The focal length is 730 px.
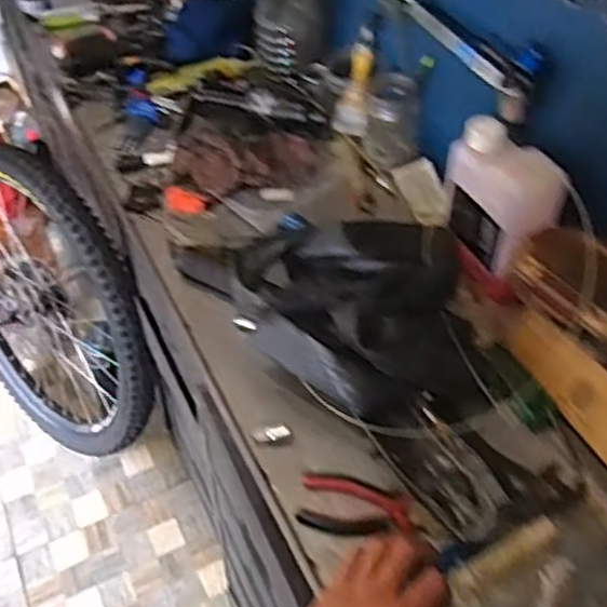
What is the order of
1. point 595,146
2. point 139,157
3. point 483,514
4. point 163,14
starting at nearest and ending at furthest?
1. point 483,514
2. point 595,146
3. point 139,157
4. point 163,14

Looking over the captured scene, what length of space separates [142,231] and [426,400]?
1.419ft

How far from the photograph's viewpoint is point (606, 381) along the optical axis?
0.707 m

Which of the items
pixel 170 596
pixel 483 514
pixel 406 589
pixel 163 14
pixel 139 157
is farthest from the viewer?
pixel 170 596

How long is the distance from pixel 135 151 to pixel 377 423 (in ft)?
1.793

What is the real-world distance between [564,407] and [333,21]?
64.5 centimetres

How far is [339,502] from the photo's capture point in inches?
27.38

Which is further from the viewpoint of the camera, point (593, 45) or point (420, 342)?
point (420, 342)

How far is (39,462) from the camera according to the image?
1.665m

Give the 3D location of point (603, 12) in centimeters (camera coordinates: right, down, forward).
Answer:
(26.6, -25.9, 64.2)

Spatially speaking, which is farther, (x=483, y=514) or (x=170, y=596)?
(x=170, y=596)

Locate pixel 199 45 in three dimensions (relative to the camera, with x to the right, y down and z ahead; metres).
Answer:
(-0.181, -0.448, 1.246)

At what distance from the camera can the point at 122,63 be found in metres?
1.173

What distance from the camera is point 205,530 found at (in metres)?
1.562

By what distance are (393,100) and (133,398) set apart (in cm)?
75.4

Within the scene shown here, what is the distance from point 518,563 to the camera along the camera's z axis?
0.656m

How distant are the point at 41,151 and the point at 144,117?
112.3 cm

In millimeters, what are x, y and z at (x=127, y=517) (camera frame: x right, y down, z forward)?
(-382, 466, 1587)

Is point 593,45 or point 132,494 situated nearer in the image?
point 593,45

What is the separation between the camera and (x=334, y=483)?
704 millimetres

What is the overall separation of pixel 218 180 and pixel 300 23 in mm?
311

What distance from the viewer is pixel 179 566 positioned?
59.96 inches

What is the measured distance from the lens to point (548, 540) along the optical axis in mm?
668
